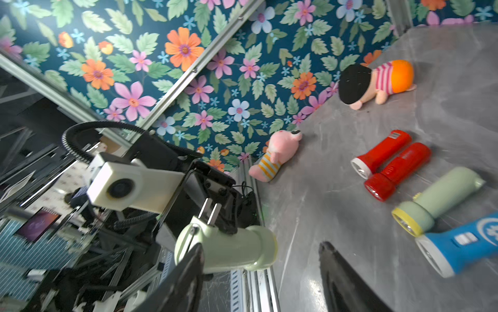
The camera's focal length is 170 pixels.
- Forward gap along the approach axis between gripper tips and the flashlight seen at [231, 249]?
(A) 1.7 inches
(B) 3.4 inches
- (A)
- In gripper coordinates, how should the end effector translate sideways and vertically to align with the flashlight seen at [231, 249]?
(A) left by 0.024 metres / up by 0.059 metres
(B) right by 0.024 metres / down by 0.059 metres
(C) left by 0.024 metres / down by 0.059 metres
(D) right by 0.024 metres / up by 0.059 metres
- (C)
